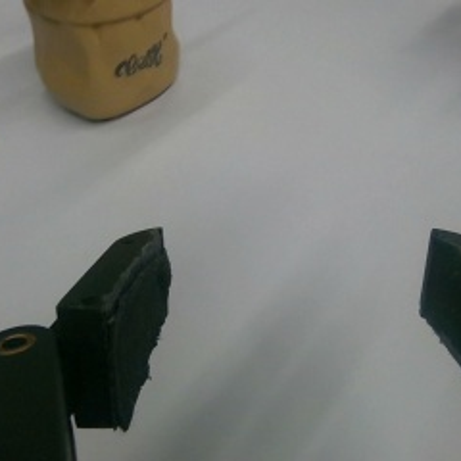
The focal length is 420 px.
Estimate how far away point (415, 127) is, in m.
0.278
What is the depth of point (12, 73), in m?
0.268
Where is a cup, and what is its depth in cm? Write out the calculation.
Pixel: (102, 58)
Edge pixels: (35, 60), (177, 60)
Apparent size = 177 - 35 = 142 px
True size ≈ 8.0 cm
Distance from the camera = focal length * true size / apparent size = 420 * 8.0 / 142 = 23.7 cm
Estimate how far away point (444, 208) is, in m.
0.241
